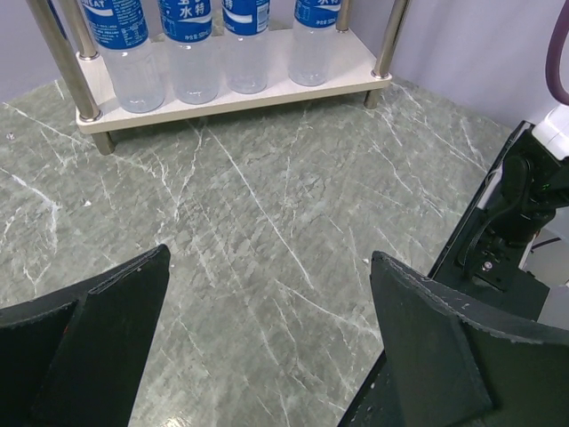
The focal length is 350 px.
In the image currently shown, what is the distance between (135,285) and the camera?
116 mm

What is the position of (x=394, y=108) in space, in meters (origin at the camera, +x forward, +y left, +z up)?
(0.651, -0.208, 0.202)

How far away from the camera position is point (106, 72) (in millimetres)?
545

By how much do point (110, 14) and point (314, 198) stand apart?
0.335m

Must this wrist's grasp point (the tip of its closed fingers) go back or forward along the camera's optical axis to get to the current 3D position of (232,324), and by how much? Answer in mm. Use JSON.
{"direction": "forward", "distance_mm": 243}

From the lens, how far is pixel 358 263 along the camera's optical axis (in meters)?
0.450

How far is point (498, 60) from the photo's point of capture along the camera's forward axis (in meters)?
0.619

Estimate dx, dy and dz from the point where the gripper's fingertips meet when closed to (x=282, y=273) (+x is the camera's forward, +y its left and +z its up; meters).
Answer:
(0.285, -0.005, -0.054)

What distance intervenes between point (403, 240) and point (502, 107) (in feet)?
1.306

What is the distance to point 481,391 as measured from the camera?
66 mm

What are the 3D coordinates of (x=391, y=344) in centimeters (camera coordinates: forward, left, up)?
(12.0, -3.8, -4.5)

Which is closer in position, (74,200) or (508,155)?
(508,155)

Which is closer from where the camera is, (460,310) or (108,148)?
(460,310)

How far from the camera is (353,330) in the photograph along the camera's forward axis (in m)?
0.398

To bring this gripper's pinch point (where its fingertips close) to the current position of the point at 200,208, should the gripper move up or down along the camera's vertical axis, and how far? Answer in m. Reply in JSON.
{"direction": "up", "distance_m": 0.028}

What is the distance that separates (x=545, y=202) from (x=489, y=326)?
423mm

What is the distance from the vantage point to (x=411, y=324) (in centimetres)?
10.2

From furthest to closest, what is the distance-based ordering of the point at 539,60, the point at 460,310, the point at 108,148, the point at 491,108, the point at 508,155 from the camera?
the point at 491,108 → the point at 539,60 → the point at 108,148 → the point at 508,155 → the point at 460,310

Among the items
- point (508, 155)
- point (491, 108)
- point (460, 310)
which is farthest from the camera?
point (491, 108)

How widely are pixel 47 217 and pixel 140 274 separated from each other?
42.8 cm

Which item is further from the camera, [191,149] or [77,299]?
[191,149]

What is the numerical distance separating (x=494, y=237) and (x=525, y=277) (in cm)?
6.2

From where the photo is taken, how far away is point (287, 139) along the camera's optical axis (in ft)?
1.899

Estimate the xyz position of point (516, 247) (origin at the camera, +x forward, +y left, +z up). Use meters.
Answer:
(0.465, -0.314, -0.043)

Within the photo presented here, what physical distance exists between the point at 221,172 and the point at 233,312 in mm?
220

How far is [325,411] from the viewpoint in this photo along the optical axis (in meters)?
0.348

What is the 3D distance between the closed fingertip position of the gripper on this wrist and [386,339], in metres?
0.056
